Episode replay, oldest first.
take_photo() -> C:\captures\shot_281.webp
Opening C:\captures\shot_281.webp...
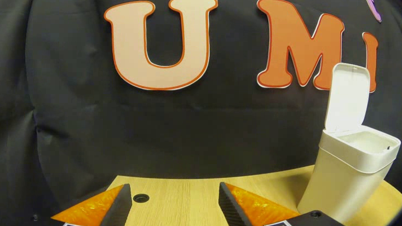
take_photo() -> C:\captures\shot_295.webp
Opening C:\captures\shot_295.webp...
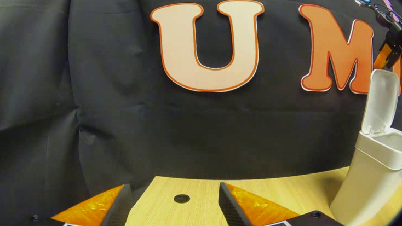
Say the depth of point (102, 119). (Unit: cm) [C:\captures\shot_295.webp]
47.1
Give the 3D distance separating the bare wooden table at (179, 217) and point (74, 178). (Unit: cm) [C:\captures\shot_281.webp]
38.7
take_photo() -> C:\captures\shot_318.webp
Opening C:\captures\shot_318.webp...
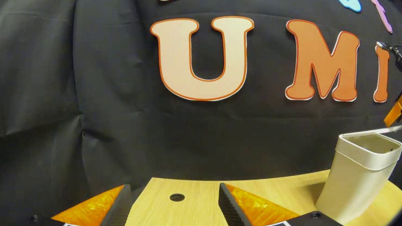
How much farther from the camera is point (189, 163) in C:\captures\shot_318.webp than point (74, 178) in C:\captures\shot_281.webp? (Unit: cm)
22.5
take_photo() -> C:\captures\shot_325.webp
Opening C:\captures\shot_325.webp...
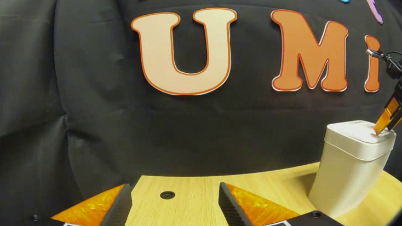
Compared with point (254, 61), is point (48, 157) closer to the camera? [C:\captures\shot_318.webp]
Yes
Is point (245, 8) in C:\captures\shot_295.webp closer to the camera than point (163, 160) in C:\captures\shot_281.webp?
Yes
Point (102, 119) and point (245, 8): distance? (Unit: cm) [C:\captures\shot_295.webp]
56.4
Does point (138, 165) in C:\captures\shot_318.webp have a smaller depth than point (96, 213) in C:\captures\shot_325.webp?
No
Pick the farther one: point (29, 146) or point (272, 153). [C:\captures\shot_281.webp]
point (272, 153)
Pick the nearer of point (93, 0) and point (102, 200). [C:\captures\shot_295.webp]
point (102, 200)
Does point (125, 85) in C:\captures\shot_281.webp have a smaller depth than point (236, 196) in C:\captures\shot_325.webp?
No
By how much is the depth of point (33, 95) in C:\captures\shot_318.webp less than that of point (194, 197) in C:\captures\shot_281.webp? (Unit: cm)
25.1
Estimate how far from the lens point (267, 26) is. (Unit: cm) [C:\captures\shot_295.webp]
41.8
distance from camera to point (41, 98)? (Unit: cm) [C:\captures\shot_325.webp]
35.5
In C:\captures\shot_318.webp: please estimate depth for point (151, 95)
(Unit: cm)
59.3
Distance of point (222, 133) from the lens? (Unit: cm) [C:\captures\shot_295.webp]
56.7
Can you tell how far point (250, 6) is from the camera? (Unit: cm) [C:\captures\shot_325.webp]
44.6
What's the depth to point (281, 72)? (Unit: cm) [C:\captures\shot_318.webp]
52.3
